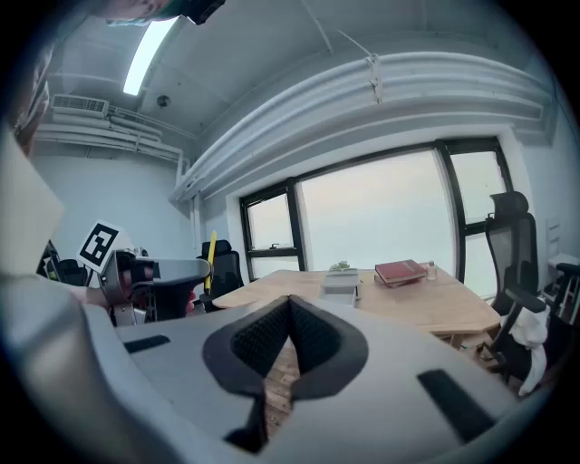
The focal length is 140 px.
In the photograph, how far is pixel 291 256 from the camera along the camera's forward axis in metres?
1.639

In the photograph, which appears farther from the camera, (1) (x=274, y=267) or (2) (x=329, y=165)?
(1) (x=274, y=267)

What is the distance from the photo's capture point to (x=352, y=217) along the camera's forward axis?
4.277 ft

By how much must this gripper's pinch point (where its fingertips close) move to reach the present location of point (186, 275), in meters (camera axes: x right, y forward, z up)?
(-0.128, 0.040, -0.005)

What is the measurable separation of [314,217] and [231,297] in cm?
112.5

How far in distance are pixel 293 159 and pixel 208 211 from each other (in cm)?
158.3

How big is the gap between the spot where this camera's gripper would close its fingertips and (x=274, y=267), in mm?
1754

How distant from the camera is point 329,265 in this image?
4.758 feet

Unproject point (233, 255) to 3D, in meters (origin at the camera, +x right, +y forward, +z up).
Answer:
(-0.668, 1.496, -0.281)

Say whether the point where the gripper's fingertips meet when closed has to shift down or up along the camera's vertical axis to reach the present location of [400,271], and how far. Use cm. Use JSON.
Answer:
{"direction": "down", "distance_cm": 16.2}

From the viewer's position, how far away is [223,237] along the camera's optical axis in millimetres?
1806

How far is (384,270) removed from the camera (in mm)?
651

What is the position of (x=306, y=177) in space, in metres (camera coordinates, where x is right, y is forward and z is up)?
(0.173, 1.475, 0.603)

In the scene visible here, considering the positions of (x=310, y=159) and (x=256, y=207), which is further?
(x=256, y=207)

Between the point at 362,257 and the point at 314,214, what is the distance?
2.275 feet

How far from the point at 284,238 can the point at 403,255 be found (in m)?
1.325

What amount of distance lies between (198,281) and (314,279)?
914 mm

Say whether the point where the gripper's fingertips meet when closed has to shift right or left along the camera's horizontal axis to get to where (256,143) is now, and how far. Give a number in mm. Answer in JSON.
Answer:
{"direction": "left", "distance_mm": 311}

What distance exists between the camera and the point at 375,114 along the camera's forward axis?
0.828 metres

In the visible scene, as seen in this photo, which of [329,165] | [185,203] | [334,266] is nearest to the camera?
[334,266]

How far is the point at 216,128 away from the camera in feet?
5.305

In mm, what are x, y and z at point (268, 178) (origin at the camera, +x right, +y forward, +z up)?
(-252, 1456, 587)

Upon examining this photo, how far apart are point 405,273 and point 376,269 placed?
17.0cm

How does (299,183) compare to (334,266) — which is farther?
(299,183)

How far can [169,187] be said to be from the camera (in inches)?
68.74

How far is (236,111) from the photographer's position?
54.66 inches

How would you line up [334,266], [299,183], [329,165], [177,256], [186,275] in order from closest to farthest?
[186,275], [334,266], [329,165], [299,183], [177,256]
